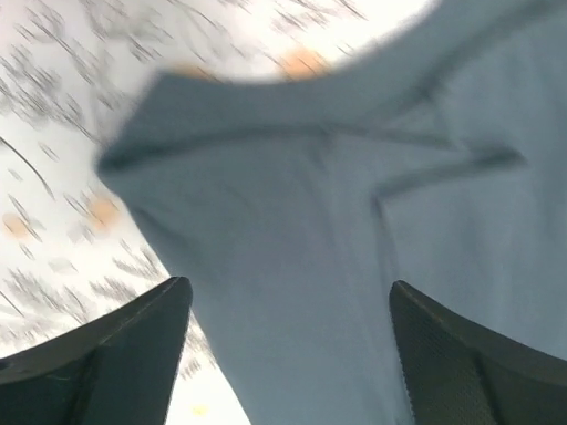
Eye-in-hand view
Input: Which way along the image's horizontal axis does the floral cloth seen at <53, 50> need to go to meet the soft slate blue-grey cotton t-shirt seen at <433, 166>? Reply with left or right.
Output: right
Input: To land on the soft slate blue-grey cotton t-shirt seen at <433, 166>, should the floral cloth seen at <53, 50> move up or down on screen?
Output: down
